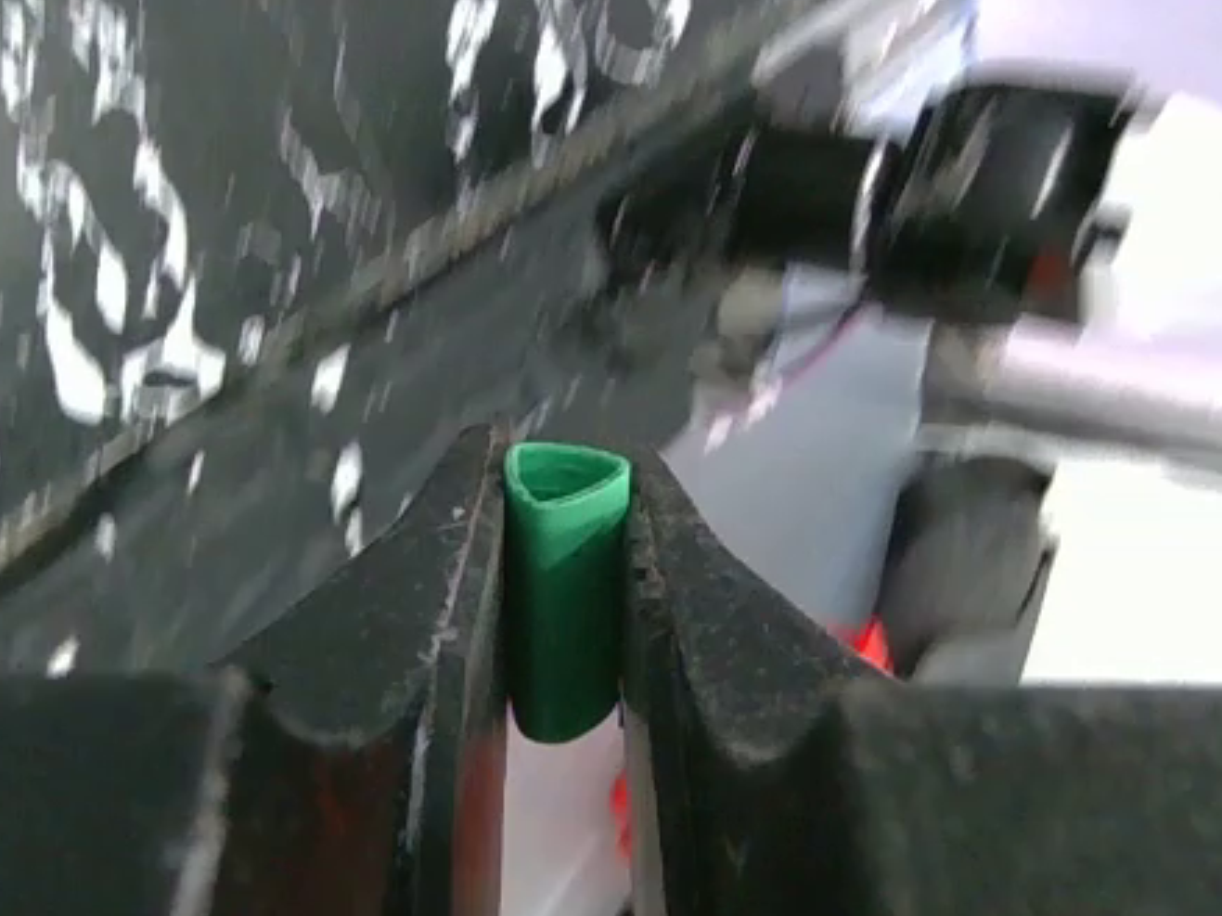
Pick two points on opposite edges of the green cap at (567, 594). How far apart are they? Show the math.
True size: about 3.0 cm
Endpoints: (567, 444), (567, 741)
Apparent size = 741 - 444 = 297 px
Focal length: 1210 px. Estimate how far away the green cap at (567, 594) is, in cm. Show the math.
Distance from the camera = focal length * true size / apparent size = 1210 * 3.0 / 297 = 12.2 cm
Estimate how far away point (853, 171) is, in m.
0.437
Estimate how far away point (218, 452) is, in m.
0.294
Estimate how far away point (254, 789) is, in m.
0.042
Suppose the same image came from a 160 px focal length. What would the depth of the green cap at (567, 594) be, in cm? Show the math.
Distance from the camera = focal length * true size / apparent size = 160 * 3.0 / 297 = 1.6 cm
